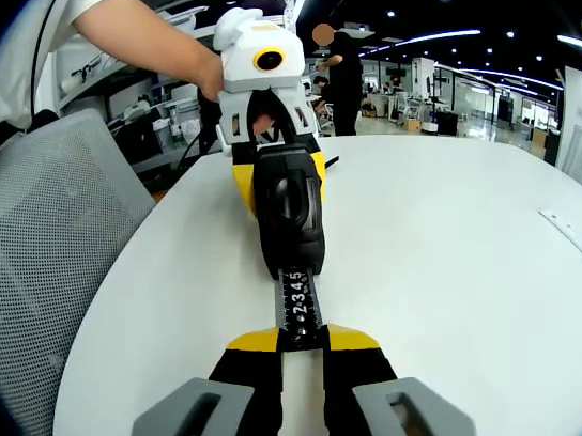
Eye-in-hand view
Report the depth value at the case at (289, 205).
13.8cm.

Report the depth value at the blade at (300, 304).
12.8cm.

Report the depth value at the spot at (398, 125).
413.6cm.

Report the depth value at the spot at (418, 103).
365.0cm.

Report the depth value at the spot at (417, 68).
408.8cm.

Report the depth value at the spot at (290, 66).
16.8cm.

